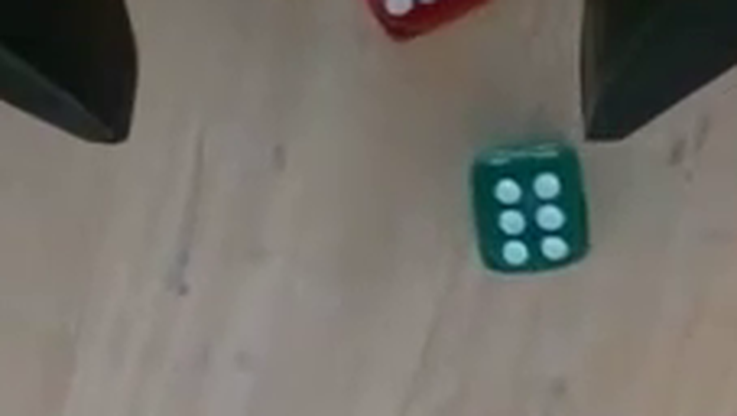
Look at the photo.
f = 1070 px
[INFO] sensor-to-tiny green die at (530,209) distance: 13 centimetres
